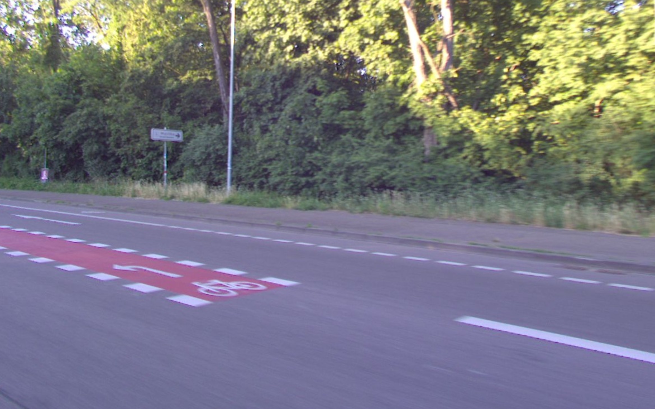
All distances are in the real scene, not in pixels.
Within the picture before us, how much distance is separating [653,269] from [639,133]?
699cm

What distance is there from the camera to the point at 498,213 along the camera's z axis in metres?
15.0

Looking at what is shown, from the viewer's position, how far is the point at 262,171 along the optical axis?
889 inches

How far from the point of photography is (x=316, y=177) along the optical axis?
19.9 metres

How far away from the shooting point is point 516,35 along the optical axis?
19.5 m

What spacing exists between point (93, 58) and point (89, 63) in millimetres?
441

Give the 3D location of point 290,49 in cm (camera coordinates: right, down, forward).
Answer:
(-159, -638, 2304)

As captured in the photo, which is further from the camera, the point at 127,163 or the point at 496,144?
the point at 127,163

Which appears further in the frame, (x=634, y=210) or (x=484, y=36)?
(x=484, y=36)

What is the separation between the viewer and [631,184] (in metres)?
14.5

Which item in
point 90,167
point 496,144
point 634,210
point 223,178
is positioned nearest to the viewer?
point 634,210

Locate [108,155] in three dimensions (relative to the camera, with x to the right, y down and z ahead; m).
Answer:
(-12.25, -2.65, 30.80)

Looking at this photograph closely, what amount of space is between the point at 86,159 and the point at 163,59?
737 cm

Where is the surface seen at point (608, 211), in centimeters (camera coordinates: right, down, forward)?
(740, 16, 1491)

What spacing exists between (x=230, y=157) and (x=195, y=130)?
4.06 m

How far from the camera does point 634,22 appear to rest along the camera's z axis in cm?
1588

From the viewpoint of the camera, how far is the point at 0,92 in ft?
134

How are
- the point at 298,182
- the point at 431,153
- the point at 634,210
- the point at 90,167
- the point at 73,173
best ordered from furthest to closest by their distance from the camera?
the point at 73,173 → the point at 90,167 → the point at 298,182 → the point at 431,153 → the point at 634,210

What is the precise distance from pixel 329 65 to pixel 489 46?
671cm

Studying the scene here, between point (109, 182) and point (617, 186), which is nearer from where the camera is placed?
point (617, 186)

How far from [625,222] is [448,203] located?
4812 millimetres

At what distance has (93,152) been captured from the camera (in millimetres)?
29656

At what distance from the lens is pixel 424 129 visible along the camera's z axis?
18.8m
